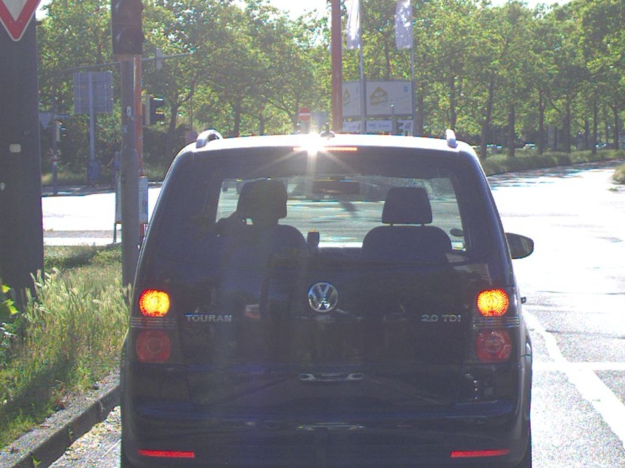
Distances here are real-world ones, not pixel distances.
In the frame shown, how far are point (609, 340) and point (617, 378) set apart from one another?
306 centimetres

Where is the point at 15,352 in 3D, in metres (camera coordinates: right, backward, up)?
(-1.77, -12.26, -0.70)

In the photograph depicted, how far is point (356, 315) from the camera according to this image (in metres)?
7.99

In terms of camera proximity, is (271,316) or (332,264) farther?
(332,264)

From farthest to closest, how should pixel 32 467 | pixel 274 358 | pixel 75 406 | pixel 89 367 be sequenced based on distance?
pixel 89 367
pixel 75 406
pixel 32 467
pixel 274 358

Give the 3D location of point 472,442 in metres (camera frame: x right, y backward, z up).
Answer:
(0.62, -8.02, -0.81)

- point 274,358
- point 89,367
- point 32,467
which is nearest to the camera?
point 274,358

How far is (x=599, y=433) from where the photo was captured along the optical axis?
11467 millimetres

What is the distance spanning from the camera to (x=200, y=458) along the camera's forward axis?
8.03m

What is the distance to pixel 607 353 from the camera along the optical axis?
1622cm

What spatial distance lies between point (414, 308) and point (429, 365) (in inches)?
9.0

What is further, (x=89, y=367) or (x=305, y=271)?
(x=89, y=367)

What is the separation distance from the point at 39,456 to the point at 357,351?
7.76ft

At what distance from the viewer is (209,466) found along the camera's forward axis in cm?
806

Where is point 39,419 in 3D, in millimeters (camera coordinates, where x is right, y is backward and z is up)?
(-1442, -10909, -977)

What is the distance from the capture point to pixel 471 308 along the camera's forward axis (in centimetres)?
797

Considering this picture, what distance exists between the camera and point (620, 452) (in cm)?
1075

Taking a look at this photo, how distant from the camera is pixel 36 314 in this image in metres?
13.1

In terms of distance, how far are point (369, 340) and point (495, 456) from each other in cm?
67

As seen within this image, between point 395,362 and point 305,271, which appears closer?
point 395,362

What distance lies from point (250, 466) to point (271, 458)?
5.2 inches

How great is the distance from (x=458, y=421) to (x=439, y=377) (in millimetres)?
185

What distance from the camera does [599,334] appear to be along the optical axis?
59.1 ft
